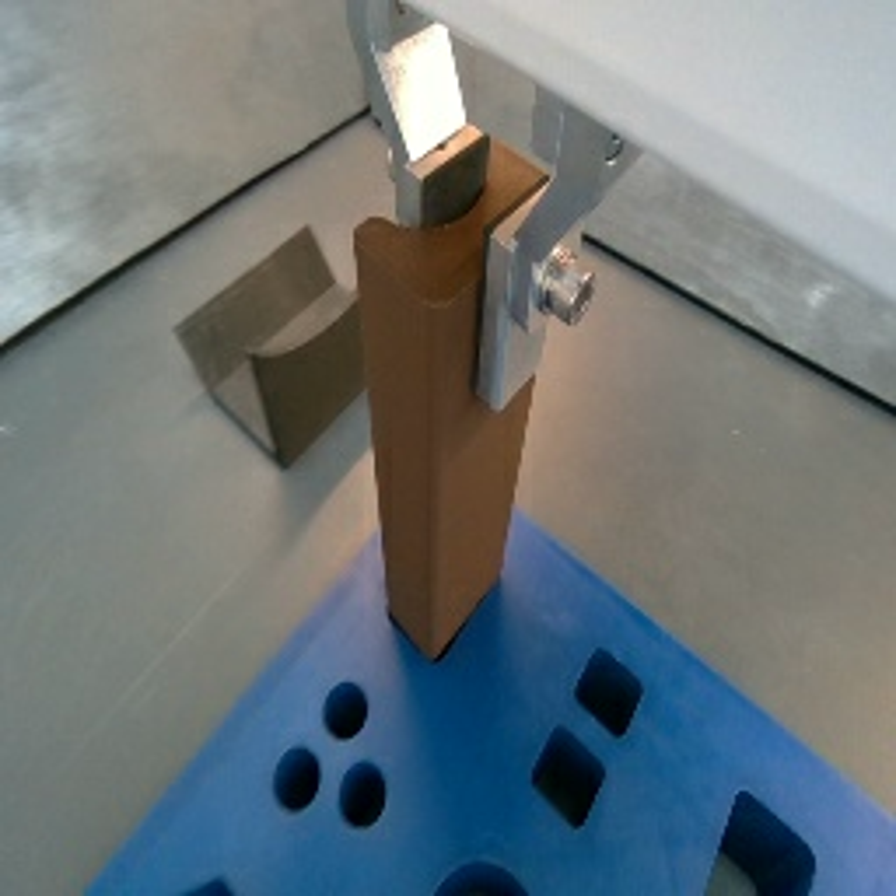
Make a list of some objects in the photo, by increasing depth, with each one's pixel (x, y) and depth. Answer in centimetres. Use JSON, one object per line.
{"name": "blue board with holes", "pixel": [561, 743], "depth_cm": 22.6}
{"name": "gray U-shaped bracket", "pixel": [278, 348], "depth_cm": 40.0}

